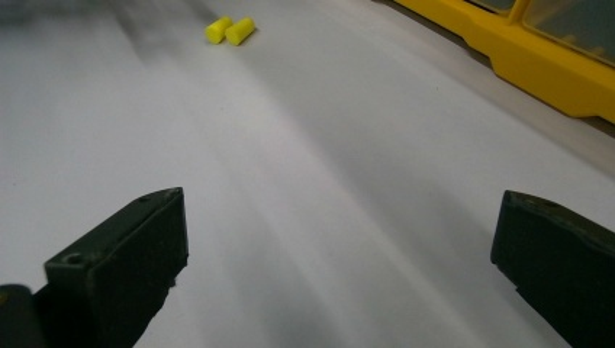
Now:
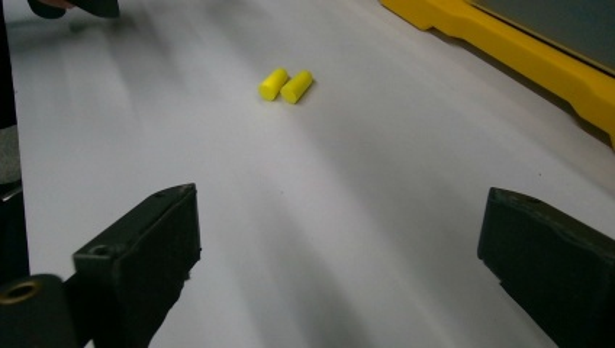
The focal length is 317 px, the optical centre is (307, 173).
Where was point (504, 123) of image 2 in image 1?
[412, 56]
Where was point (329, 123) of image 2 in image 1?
[268, 59]
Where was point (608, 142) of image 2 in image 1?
[489, 65]
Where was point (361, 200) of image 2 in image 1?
[290, 111]
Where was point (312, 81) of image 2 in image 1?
[254, 29]
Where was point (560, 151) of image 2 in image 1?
[454, 73]
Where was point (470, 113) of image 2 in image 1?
[386, 49]
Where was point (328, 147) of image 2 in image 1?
[265, 75]
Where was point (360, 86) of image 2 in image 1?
[296, 32]
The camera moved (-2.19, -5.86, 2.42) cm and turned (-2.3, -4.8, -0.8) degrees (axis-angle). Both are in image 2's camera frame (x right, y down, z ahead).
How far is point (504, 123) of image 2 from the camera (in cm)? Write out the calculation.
Same point in image 1: (412, 56)
Lens distortion: small
Without the rotation = (412, 56) rotated by (2.3, 4.8, 0.8) degrees = (446, 39)
Disparity in y = 39 − 123 = -84 px
Pixels from centre = 39 − 173 = -134 px
Depth = (focal length × move down − pixels from centre × move ahead) ÷ disparity = (317 × (-5.86) − (-134) × 2.42) ÷ (-84) = (-1857.62 − (-324.28)) ÷ (-84) = -1533.34 ÷ (-84) = 18.3 cm
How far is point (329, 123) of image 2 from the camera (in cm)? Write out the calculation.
Same point in image 1: (268, 59)
Lens distortion: small
Without the rotation = (268, 59) rotated by (2.3, 4.8, 0.8) degrees = (296, 45)
Disparity in y = 45 − 123 = -78 px
Pixels from centre = 45 − 173 = -128 px
Depth = (focal length × move down − pixels from centre × move ahead) ÷ disparity = (317 × (-5.86) − (-128) × 2.42) ÷ (-78) = (-1857.62 − (-309.76)) ÷ (-78) = -1547.86 ÷ (-78) = 19.8 cm
